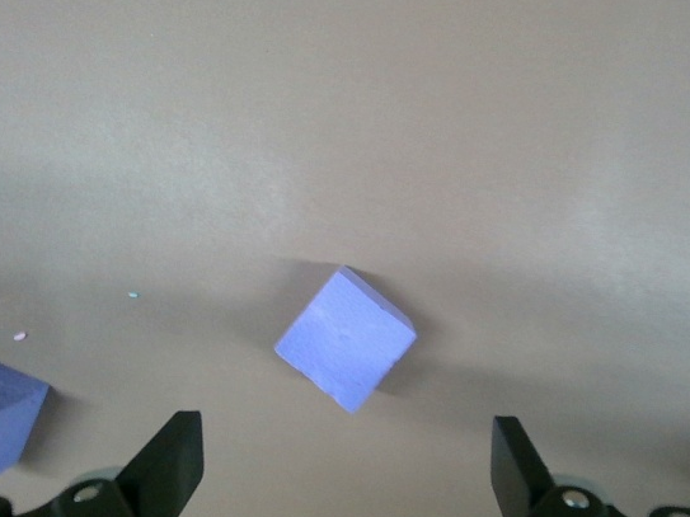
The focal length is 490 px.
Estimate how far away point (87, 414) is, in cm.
33.8
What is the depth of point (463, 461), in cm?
34.2
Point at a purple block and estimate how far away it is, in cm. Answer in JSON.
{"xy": [347, 338], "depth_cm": 27.7}
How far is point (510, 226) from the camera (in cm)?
33.5
